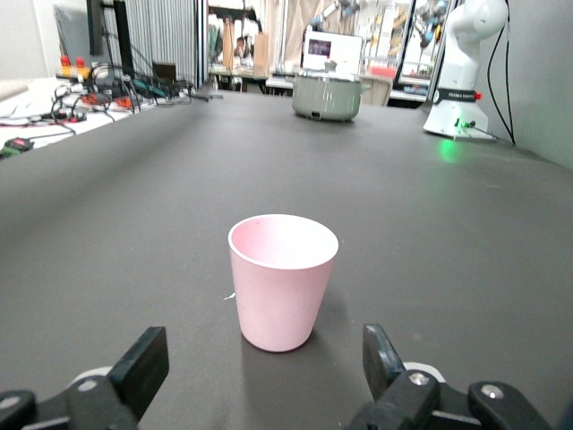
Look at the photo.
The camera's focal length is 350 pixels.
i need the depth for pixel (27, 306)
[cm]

27 cm

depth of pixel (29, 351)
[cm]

23 cm

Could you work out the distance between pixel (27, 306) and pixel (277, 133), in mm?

753 mm

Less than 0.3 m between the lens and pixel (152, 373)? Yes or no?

yes

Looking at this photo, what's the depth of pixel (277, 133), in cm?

94 cm

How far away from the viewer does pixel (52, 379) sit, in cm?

22 cm

